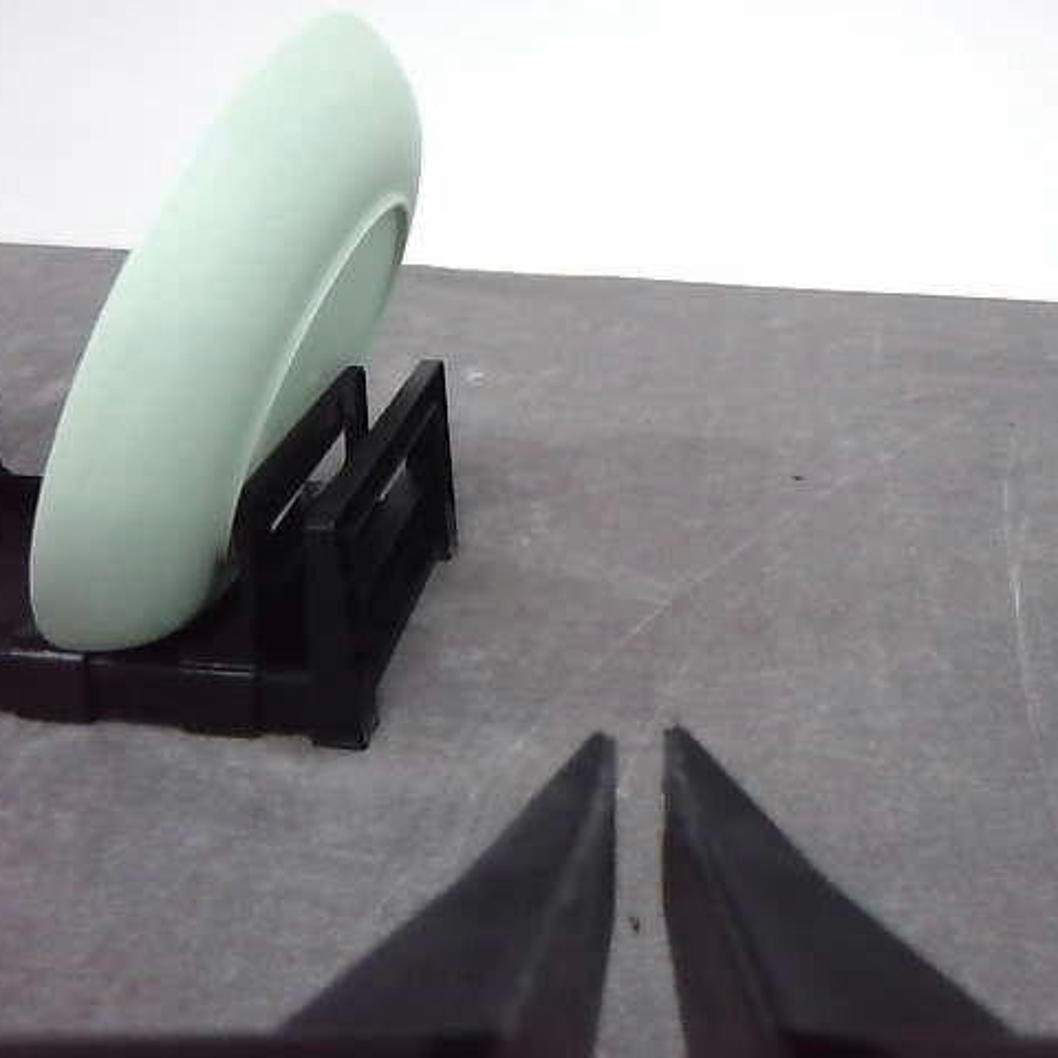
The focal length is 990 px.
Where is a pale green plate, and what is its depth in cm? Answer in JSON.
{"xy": [250, 296], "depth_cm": 22.1}
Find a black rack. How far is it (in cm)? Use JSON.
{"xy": [289, 651], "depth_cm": 30.2}
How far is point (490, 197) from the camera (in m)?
0.69
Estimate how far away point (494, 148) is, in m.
0.67
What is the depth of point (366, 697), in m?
0.30
